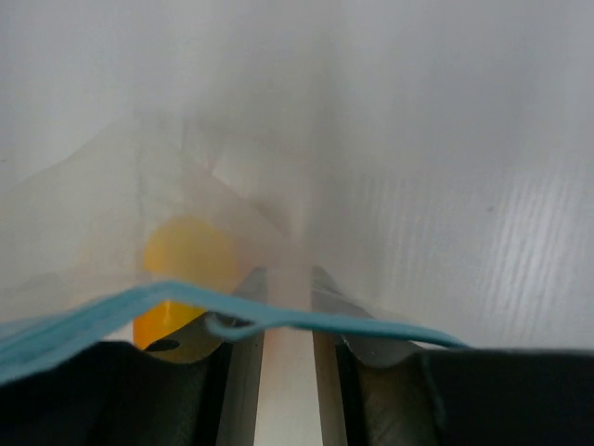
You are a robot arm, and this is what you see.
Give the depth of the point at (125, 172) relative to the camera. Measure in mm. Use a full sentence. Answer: The depth of the point at (125, 172) is 214 mm.
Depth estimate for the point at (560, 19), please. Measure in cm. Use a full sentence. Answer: The z-distance from the camera to the point at (560, 19) is 14.7 cm.
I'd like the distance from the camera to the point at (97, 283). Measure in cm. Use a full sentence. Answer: The estimated depth of the point at (97, 283) from the camera is 22.4 cm.
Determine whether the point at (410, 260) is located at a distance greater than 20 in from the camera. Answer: No.
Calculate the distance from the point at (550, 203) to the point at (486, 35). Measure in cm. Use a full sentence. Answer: The vector from the point at (550, 203) to the point at (486, 35) has a length of 7.8 cm.
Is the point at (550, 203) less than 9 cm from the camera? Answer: No.
